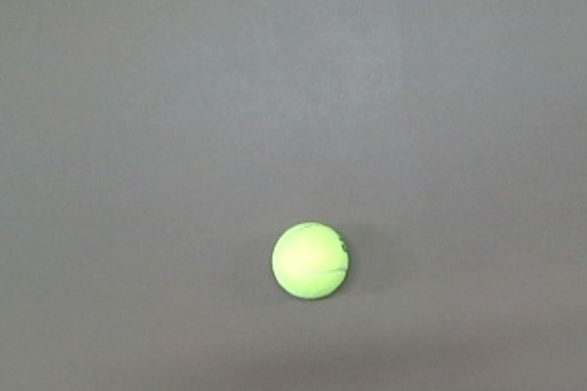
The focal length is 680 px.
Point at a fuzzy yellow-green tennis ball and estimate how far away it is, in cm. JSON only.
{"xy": [311, 252], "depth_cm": 57.9}
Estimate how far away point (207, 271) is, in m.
0.620
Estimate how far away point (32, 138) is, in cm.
60.2
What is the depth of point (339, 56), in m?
0.587
